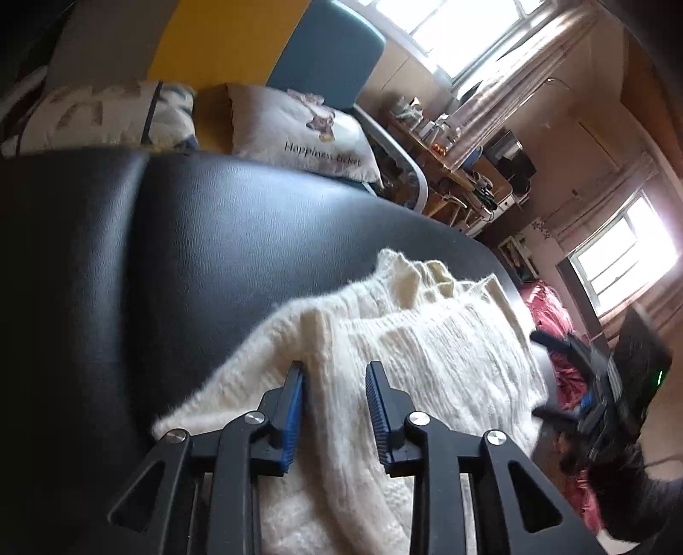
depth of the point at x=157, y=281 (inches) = 5.2
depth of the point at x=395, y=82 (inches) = 39.5
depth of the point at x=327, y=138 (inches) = 25.5
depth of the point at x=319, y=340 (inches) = 4.8
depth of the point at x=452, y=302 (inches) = 10.1
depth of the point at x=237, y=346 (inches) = 5.6
